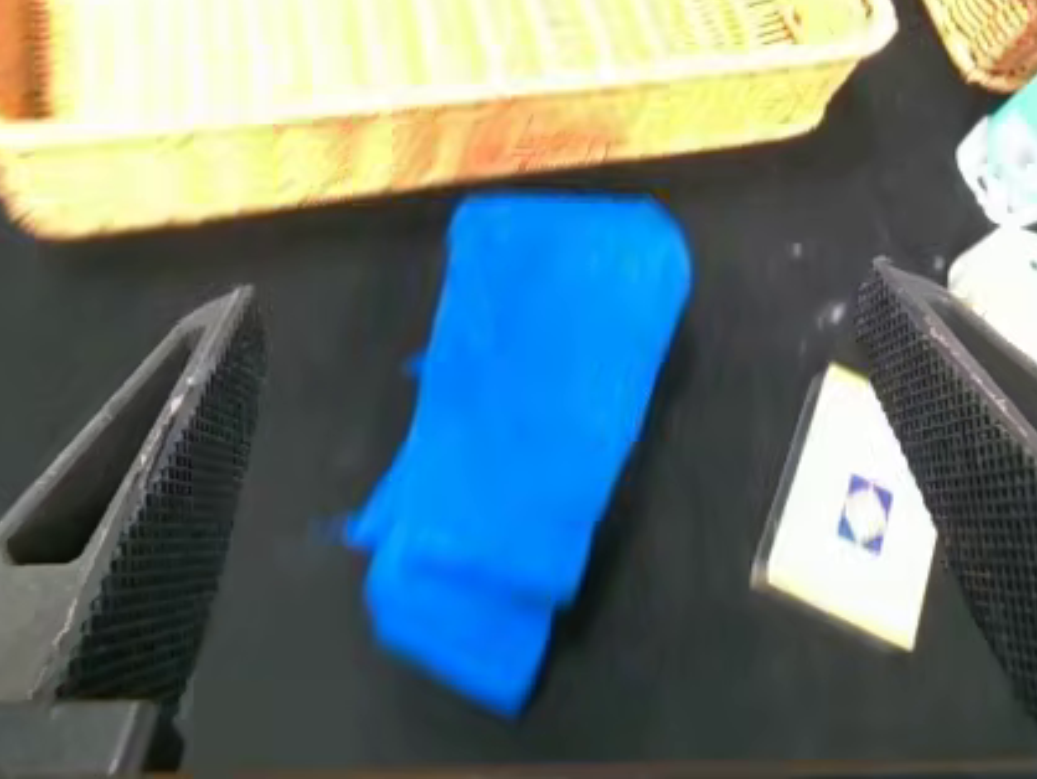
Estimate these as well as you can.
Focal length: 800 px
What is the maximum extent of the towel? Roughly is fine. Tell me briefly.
It comes to about 7 in.
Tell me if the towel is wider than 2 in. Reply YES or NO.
YES
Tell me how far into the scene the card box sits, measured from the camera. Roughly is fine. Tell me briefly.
Roughly 12 in.
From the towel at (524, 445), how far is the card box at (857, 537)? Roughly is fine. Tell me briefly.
Straight line: 6 in.
